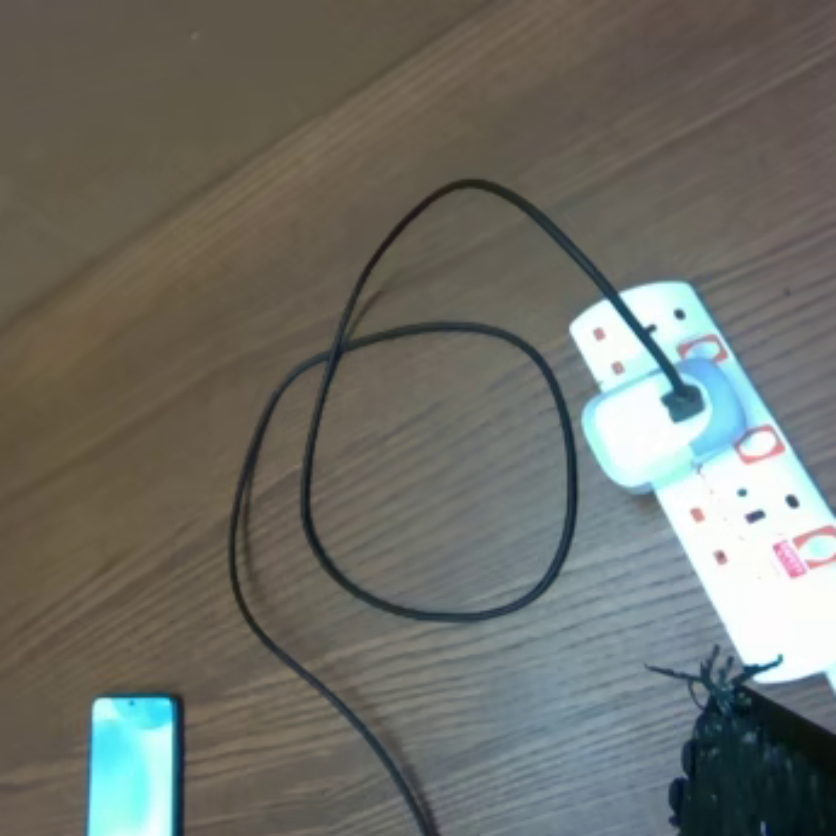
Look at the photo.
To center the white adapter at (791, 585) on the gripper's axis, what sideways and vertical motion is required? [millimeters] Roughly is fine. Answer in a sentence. It's 215 millimetres to the right and 141 millimetres down in the gripper's frame.
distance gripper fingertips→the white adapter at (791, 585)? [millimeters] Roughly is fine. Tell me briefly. Around 342 millimetres, I'd say.
